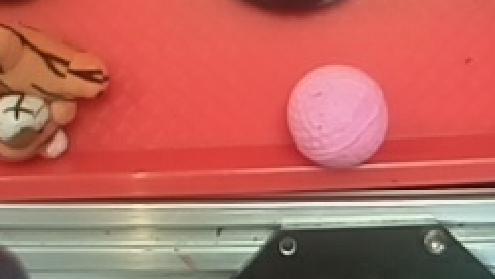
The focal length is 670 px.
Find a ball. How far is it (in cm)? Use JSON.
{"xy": [336, 116], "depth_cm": 25.8}
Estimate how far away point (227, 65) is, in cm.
28.9
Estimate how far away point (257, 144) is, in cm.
28.6
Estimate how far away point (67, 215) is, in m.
0.280
